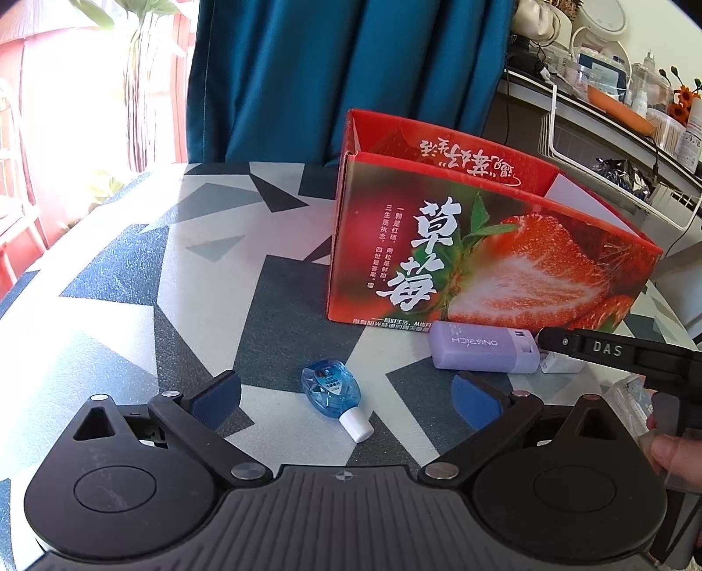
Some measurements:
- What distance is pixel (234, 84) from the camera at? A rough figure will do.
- Its depth is about 16 in.
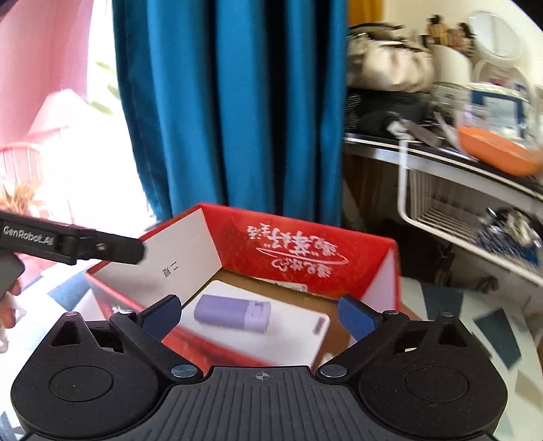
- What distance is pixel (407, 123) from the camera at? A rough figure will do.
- Its depth is about 12 in.
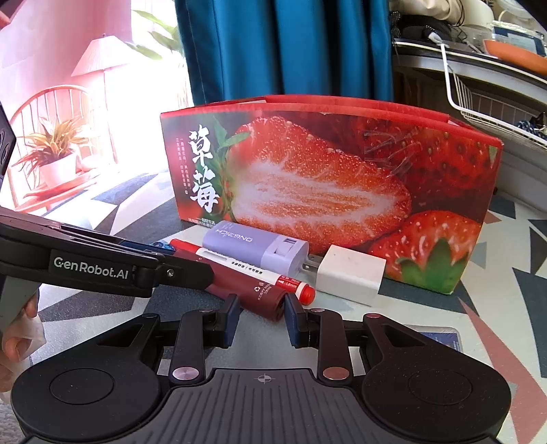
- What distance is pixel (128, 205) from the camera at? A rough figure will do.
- Its depth is about 14 in.
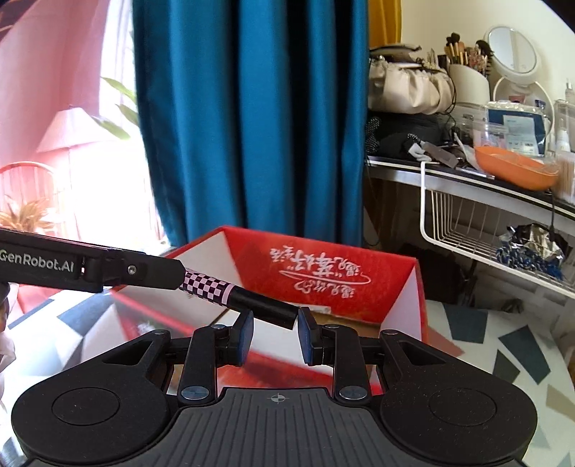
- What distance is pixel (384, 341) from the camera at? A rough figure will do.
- Its depth is about 3 in.
